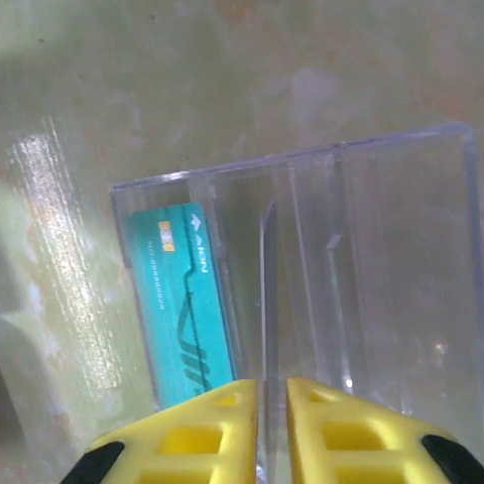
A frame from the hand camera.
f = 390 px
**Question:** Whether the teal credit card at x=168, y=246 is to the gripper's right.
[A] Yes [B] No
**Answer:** [B]

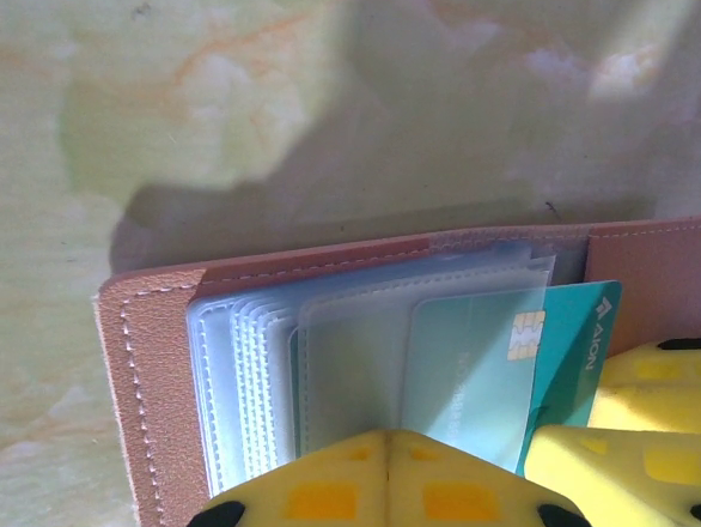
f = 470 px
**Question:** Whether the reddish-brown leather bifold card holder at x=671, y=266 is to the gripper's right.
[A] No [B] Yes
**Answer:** [B]

